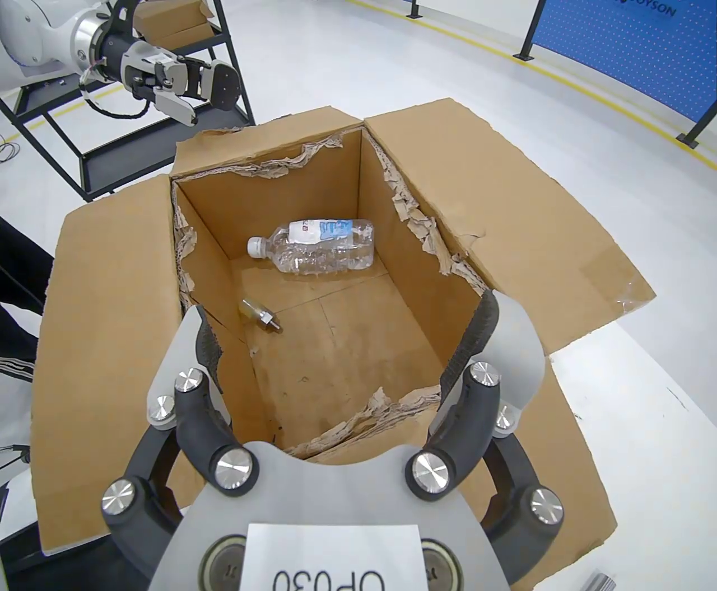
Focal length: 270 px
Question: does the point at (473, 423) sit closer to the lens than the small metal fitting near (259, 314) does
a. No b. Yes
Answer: b.

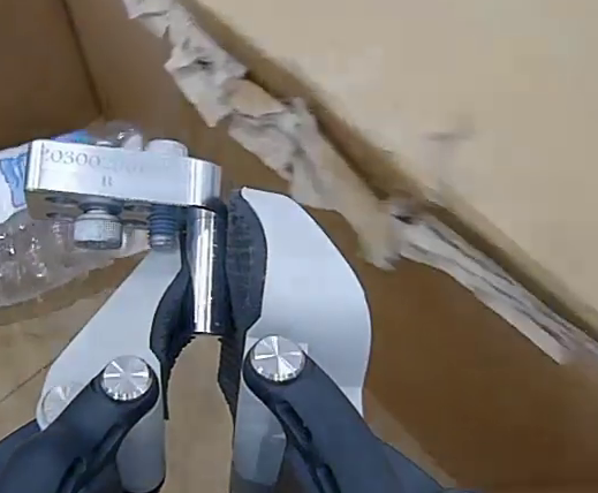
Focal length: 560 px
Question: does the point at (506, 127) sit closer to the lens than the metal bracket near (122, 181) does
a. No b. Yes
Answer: a.

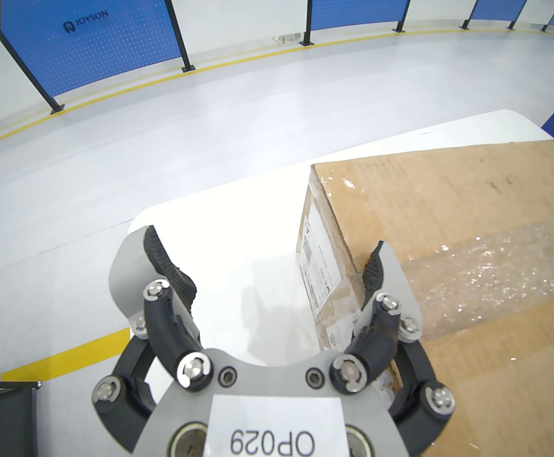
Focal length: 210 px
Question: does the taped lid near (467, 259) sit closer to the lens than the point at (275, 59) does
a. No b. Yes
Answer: b.

